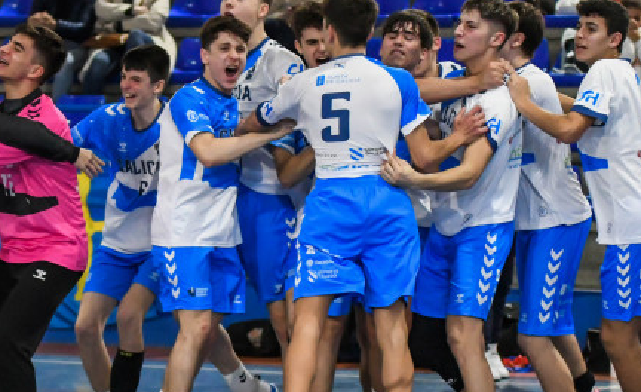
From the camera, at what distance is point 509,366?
1088 cm

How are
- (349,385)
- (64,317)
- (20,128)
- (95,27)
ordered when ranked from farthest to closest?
(95,27) → (64,317) → (349,385) → (20,128)

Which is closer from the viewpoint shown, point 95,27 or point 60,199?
point 60,199

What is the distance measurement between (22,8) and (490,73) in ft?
34.4

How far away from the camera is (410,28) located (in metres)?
6.64

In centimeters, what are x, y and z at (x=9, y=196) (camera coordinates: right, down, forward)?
(-138, 0, 634)

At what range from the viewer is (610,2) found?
6658mm

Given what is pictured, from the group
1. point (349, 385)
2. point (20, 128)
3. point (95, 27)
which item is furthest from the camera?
point (95, 27)

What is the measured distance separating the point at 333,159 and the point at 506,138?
2.65 ft

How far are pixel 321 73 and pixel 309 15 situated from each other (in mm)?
1042

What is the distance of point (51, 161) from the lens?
20.5 ft

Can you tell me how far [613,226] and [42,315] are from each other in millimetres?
2565

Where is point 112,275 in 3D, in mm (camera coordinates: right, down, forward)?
(-1025, 390, 7052)

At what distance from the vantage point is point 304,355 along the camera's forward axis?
236 inches

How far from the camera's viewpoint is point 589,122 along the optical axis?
21.1ft

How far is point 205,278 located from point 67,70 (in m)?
8.03

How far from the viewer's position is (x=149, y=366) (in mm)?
10737

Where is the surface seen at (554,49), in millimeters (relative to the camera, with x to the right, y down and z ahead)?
(2194, -1372, 13800)

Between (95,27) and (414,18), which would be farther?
(95,27)

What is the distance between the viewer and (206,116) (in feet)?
21.4

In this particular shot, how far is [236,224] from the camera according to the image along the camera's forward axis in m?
6.67

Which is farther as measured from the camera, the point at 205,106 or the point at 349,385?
the point at 349,385

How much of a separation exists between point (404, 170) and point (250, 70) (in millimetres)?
1289
